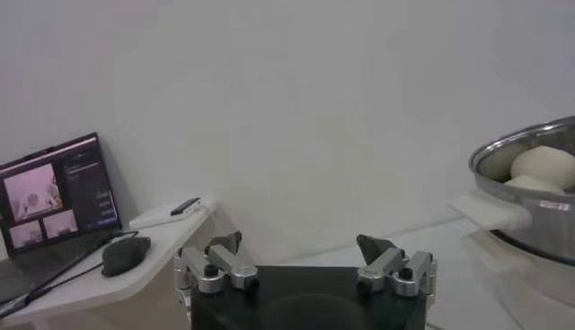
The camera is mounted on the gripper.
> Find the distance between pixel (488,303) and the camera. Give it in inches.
Approx. 17.2 inches
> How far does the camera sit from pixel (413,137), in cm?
Approx. 65.3 centimeters
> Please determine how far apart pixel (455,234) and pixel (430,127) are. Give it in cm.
Approx. 23.3 centimeters
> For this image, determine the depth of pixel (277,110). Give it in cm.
Approx. 67.9 centimeters
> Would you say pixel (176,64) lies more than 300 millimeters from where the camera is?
Yes
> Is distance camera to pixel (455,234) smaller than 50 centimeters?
No
